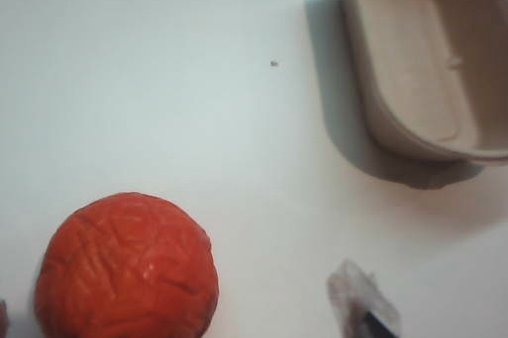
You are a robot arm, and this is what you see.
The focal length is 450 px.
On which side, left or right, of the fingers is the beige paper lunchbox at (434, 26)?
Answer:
Right, judging by the image.
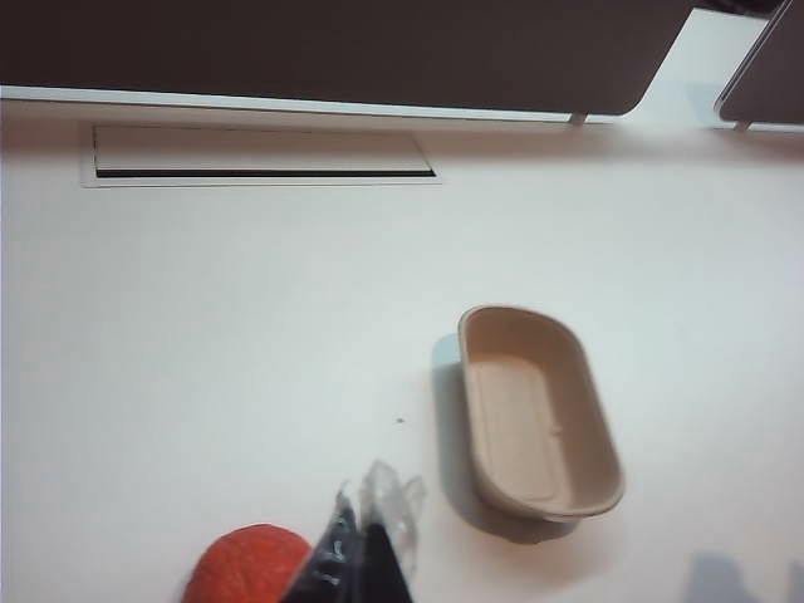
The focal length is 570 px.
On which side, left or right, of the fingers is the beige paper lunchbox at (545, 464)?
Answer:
Right, judging by the image.
